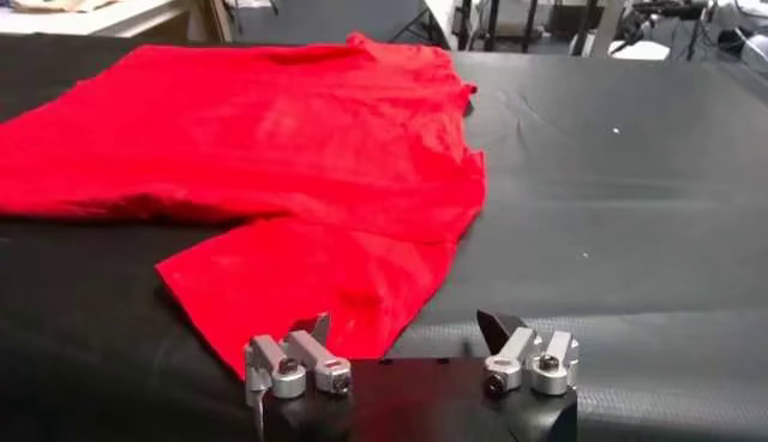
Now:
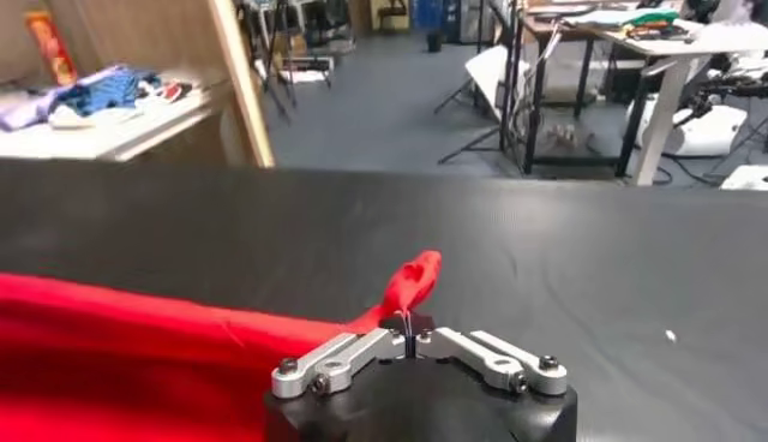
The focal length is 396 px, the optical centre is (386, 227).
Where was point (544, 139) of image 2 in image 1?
hidden
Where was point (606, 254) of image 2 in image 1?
[571, 92]
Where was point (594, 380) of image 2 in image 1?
[569, 150]
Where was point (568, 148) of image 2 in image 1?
hidden
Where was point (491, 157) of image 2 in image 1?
hidden
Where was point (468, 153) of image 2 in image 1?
hidden
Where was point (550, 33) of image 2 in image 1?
out of view
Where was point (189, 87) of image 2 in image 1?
out of view
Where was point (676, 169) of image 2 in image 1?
hidden
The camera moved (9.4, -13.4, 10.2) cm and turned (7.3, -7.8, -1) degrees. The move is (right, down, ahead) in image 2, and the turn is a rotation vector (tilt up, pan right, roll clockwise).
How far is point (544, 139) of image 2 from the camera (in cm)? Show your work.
In image 1: hidden, so can't triangulate
Estimated depth ≈ 260.5 cm
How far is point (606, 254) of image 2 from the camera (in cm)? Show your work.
In image 1: (571, 92)
Lens distortion: small
Without the rotation = (571, 92) rotated by (-7.3, 7.8, 1) degrees = (635, 142)
Shift in y = 142 - 254 = -112 px
Pixels from centre = 142 - 227 = -85 px
Depth = (focal length · move down - pixels from centre · move ahead) / shift = (396 · (-13.4) - (-85) · 10.2) / (-112) = (-5306.4 - (-867)) / (-112) = -4439.4 / (-112) = 39.6 cm
